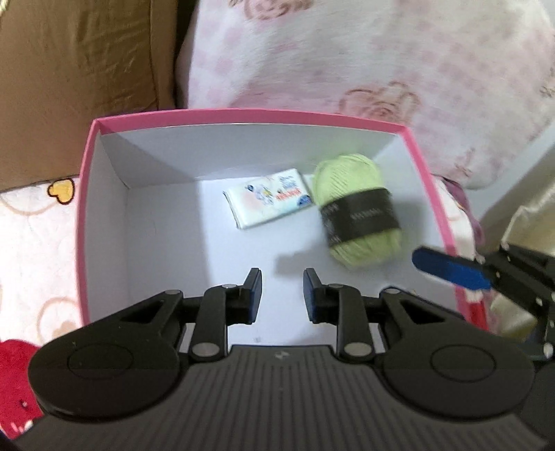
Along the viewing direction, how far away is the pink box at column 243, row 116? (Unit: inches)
7.2 inches from the camera.
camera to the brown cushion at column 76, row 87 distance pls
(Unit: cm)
I'd say 12.7 centimetres.
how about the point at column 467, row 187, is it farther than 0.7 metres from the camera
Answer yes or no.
No
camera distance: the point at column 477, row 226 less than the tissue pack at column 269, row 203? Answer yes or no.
No
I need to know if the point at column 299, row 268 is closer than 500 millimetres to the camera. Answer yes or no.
Yes
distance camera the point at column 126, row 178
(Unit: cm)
Roughly 21.6 centimetres.
